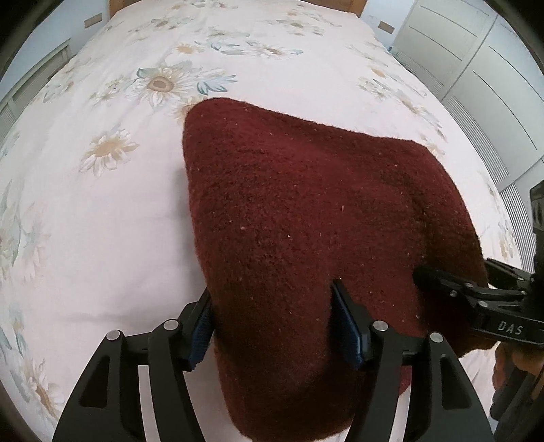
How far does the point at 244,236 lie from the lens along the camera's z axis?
95mm

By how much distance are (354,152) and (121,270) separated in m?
0.222

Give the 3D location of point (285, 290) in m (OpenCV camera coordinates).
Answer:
(0.005, 0.027, 0.090)

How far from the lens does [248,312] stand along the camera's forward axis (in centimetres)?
8.7

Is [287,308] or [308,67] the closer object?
[287,308]

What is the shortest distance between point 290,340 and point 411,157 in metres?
0.178

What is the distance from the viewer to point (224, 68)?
0.953ft

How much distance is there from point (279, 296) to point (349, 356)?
4.0cm

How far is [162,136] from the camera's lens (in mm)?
204

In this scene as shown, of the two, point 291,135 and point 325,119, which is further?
point 325,119

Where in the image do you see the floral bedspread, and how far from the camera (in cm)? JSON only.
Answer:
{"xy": [102, 221], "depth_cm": 15.5}

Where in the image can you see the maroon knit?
(306, 221)

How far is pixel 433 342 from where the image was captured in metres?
0.055

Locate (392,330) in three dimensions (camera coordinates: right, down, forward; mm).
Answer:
(47, 41, 67)

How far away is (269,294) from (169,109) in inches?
10.69

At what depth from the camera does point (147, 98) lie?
0.230 m

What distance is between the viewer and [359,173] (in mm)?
145

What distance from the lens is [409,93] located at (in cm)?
46.0

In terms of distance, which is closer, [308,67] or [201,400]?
[201,400]
